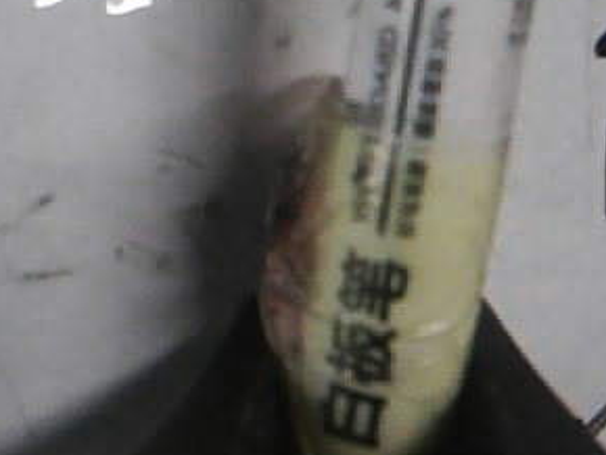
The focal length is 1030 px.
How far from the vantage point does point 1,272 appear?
10.8 centimetres

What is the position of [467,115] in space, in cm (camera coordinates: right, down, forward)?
(1.3, -0.9, 8.3)

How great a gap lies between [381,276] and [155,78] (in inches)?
1.37

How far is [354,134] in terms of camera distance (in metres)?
0.085

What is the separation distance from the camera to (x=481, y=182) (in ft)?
0.282

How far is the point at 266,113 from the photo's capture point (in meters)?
0.113

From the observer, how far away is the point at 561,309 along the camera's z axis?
142 millimetres

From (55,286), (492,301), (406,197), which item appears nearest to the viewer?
(406,197)

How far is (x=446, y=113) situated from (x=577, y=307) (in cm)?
7.0

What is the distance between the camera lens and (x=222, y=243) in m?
0.117

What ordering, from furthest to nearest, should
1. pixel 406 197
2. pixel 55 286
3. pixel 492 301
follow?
1. pixel 492 301
2. pixel 55 286
3. pixel 406 197

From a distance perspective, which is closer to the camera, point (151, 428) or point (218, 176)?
point (151, 428)

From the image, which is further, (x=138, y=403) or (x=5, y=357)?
(x=5, y=357)

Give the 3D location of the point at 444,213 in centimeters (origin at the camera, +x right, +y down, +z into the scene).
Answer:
(1.2, -0.1, 8.6)

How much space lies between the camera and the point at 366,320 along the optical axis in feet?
0.296

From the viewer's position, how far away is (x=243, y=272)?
0.120 m

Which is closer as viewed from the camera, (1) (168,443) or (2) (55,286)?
(1) (168,443)

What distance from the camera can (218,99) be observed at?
0.111 m

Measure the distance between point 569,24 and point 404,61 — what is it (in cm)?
5.3

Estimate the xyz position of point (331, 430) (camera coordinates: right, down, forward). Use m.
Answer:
(0.003, 0.018, 0.095)

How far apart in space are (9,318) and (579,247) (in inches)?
2.90
